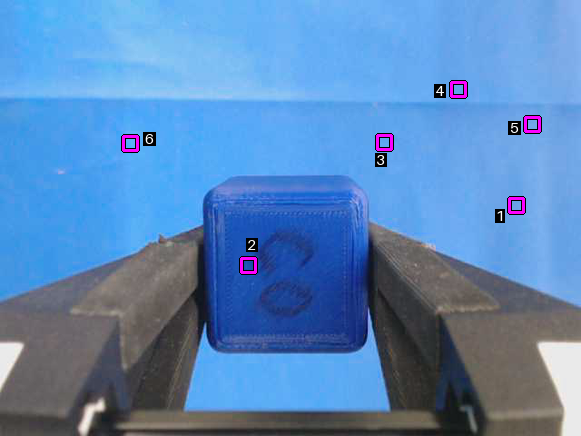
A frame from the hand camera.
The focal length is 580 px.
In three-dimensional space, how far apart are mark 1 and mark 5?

1.7in.

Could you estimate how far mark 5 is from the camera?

12.0in.

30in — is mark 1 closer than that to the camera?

Yes.

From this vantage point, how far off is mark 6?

12.1in.

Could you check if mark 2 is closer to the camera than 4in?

No.

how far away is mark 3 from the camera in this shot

12.1in.

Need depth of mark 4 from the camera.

12.0in.

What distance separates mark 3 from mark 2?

7.6in.

